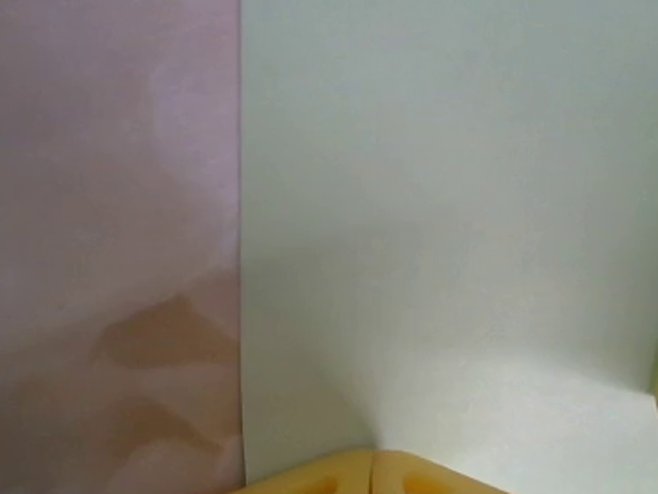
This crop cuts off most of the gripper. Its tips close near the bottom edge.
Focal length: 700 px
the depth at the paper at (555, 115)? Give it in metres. 0.082 m.
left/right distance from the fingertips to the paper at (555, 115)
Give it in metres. 0.021 m right.
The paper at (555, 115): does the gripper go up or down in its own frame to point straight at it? Up.
